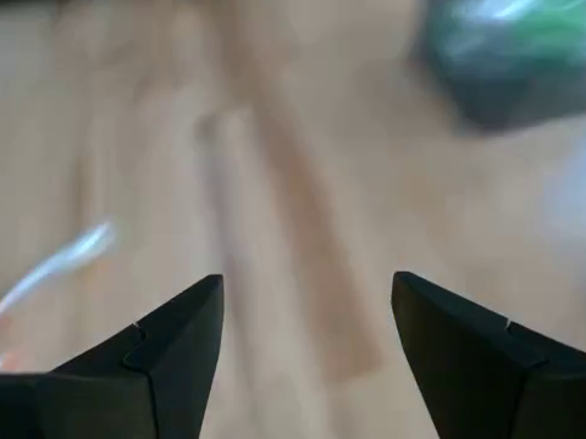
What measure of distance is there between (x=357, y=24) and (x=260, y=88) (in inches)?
5.20

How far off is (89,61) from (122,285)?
245 mm

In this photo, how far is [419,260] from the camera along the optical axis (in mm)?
271

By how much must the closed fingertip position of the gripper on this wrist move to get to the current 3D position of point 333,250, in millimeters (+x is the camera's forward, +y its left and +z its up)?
(164, -22, -3)

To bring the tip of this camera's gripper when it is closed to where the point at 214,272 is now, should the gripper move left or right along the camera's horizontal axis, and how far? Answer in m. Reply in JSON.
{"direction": "left", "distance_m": 0.059}

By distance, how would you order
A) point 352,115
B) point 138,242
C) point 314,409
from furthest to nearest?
point 352,115, point 138,242, point 314,409

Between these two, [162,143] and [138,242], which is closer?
[138,242]

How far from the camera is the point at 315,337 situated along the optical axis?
243 mm

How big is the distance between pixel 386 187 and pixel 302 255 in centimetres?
8.6

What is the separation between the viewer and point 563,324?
9.79 inches

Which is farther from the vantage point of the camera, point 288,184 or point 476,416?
point 288,184

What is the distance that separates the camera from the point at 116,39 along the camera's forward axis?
0.392 metres

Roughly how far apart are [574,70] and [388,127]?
0.166 m

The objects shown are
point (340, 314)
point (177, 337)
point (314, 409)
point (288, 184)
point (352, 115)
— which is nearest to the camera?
point (177, 337)

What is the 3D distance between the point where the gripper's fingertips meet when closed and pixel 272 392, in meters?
0.144

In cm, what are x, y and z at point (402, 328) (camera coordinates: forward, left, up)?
(10.1, -2.7, -2.8)

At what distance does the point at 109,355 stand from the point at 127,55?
389mm

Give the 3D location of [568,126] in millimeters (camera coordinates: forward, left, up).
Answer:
(333, -226, 77)

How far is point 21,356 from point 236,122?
8.96 inches

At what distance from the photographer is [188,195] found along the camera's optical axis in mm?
296

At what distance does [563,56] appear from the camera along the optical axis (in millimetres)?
332

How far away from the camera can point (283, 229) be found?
11.07 inches

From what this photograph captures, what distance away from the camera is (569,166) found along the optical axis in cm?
31.1

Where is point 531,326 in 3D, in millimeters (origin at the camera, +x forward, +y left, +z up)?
(248, -147, -66)

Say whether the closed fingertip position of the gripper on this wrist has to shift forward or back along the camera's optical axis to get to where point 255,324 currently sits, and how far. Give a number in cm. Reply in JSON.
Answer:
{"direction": "forward", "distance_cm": 13.7}

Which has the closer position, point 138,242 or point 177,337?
point 177,337

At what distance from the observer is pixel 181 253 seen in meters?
0.271
